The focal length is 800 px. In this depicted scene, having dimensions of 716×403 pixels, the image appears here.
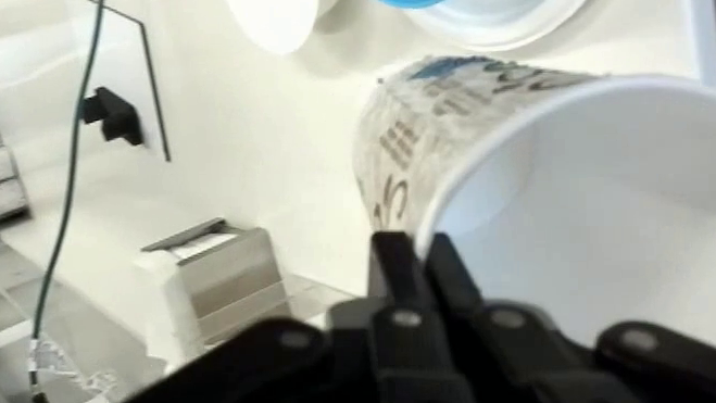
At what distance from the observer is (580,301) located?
221mm

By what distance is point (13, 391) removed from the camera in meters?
1.164

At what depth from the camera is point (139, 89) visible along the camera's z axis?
1124 millimetres

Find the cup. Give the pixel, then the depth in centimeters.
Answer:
(637, 222), 21.4 centimeters

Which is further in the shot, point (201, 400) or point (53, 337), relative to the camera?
point (53, 337)

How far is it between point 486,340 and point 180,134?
97.5 centimetres

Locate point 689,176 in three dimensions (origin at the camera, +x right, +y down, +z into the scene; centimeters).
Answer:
(7.6, -0.6, 19.5)

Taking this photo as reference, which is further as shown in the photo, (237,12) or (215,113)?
(215,113)

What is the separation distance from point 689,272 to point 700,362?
0.279 ft

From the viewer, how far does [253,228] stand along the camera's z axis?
0.951 m

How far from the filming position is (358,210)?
0.752 metres

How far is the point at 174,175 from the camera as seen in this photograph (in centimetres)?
113.1

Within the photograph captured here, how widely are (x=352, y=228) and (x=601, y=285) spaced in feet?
1.831

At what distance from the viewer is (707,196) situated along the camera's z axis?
0.193 m

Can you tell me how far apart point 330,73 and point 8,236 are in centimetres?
175.1

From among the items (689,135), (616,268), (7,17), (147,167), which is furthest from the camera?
(7,17)

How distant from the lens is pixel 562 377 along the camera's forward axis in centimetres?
10.9

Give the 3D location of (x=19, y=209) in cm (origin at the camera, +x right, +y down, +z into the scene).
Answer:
(-99.8, 2.2, 225.1)
